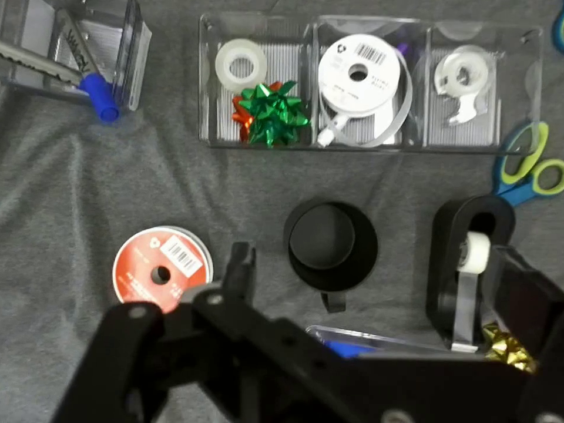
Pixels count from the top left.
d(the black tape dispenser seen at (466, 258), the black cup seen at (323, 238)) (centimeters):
14.7
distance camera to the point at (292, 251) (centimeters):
45.3
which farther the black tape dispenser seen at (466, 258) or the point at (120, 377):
black tape dispenser seen at (466, 258)
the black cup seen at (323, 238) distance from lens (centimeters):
46.2
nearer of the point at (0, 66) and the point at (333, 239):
point at (0, 66)
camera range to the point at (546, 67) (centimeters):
47.4
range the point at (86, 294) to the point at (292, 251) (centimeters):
22.9
